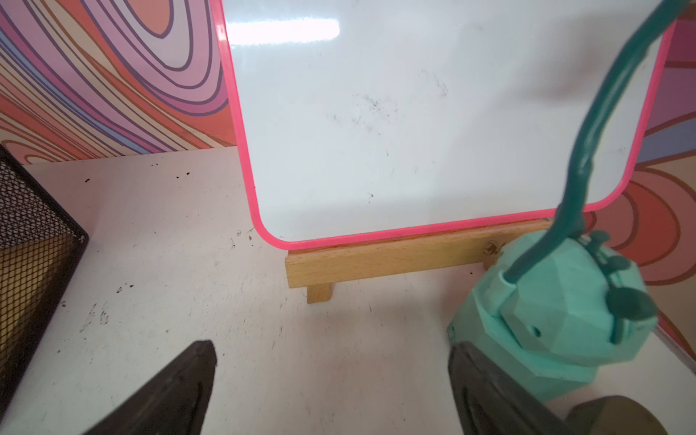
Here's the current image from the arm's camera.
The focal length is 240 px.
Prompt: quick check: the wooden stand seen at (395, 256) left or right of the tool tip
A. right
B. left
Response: A. right

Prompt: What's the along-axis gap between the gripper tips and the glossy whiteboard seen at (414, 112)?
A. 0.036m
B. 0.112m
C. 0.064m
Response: B. 0.112m

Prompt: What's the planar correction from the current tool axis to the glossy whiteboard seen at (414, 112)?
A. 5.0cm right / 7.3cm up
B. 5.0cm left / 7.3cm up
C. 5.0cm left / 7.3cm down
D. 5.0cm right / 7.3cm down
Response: A. 5.0cm right / 7.3cm up

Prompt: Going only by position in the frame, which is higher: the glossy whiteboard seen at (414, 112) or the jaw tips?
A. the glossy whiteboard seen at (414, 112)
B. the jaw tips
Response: A. the glossy whiteboard seen at (414, 112)

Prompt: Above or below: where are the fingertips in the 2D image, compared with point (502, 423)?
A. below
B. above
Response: B. above

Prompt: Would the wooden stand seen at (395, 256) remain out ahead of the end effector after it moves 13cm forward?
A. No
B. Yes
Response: A. No

